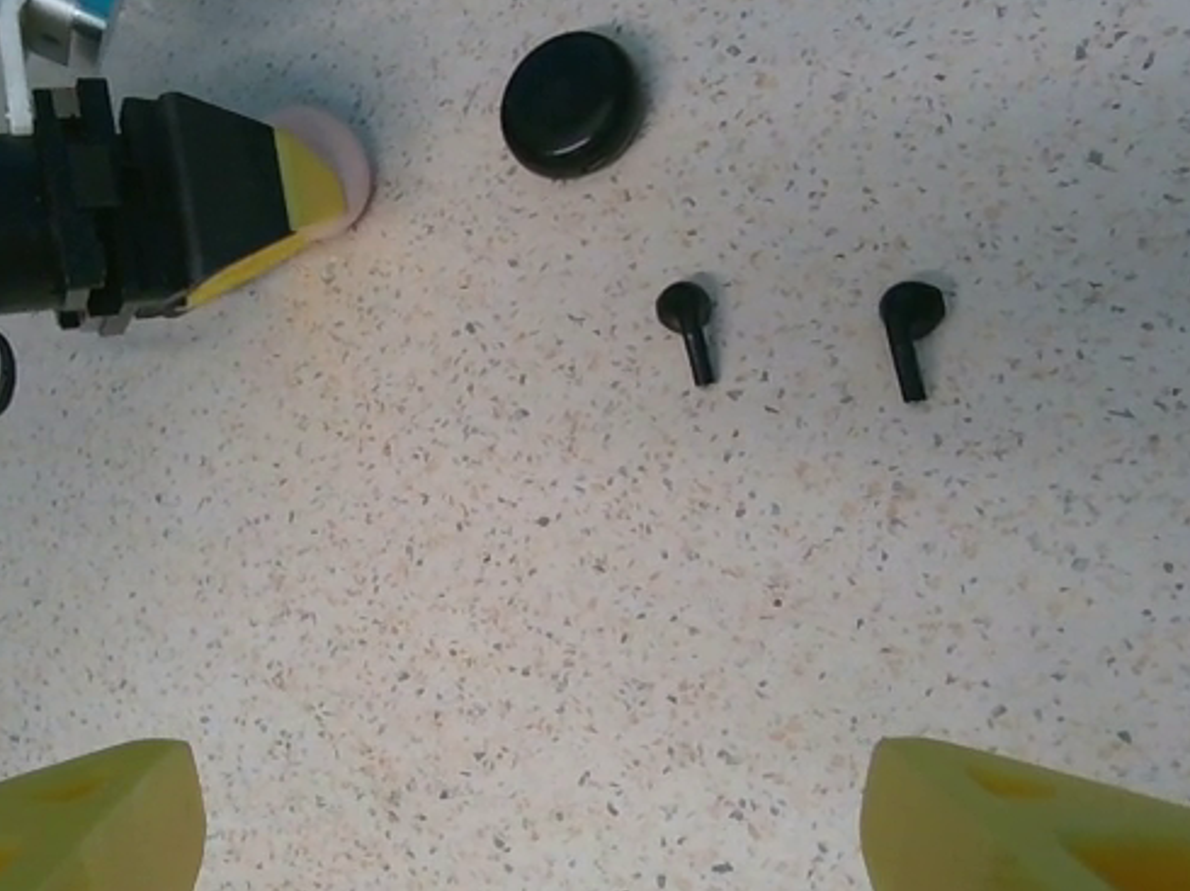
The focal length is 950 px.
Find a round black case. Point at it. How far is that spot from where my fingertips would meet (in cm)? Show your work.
Where the fingertips would meet: pixel (530, 787), depth ≈ 9.3 cm
Round black case: pixel (571, 103), depth ≈ 30.6 cm
Forward = object depth - fingertip depth = 30.6 - 9.3 = 21.3 cm
Right of the fingertips ≈ 1.7 cm
Down from the fingertips ≈ -14.1 cm
Total distance = √(forward² + right² + down²) = √(21.3² + 1.7² + (-14.1)²) = 25.6 cm
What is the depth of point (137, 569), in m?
0.38
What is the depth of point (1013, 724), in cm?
22.6
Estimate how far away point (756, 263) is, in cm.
28.4
